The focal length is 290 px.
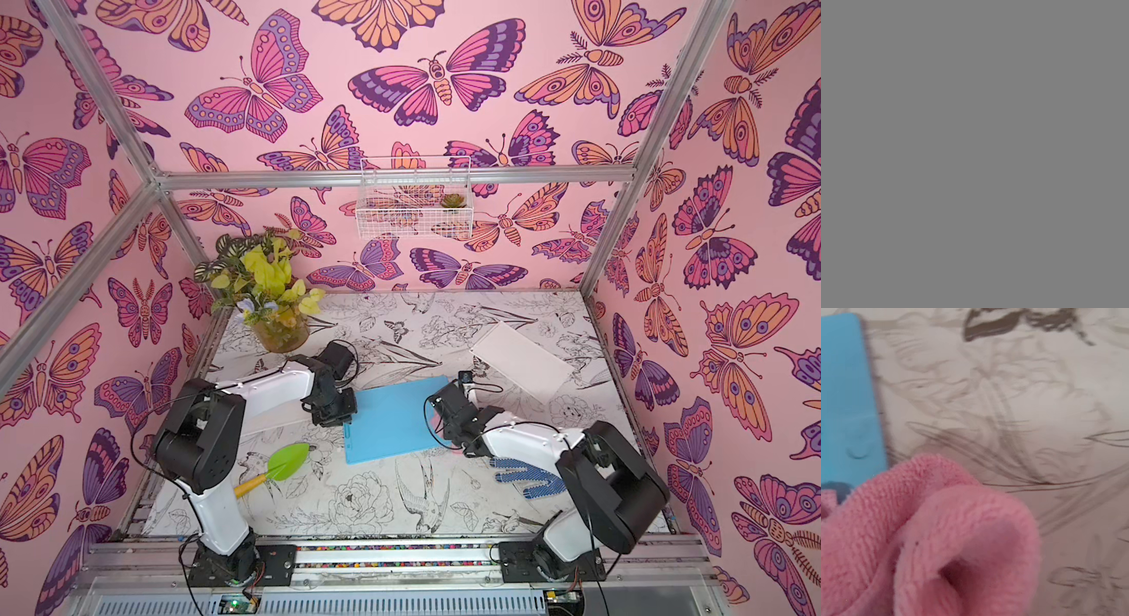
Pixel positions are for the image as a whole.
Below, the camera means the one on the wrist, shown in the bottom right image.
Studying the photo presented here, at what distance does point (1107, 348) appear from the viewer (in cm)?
16.4

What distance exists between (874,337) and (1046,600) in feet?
0.466

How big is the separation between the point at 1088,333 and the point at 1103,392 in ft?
0.101

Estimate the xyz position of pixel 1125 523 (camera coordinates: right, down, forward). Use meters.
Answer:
(0.070, 0.028, 0.142)

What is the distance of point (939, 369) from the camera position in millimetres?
148

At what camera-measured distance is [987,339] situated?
0.509 feet

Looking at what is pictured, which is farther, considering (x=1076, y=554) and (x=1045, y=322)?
(x=1045, y=322)

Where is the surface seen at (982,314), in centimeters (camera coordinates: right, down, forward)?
(0.3, -6.9, 15.8)

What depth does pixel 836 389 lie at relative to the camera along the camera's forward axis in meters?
0.137

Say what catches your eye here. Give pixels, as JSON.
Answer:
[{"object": "bunched pink cloth", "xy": [883, 599]}]

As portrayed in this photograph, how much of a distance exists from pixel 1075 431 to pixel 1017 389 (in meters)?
0.034

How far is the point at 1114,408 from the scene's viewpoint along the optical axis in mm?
156

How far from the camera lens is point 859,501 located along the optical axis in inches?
3.38

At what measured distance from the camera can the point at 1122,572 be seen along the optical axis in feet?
0.446

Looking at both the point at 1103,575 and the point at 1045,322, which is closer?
the point at 1103,575

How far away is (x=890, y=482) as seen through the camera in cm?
9.1

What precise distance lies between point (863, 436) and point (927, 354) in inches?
1.96
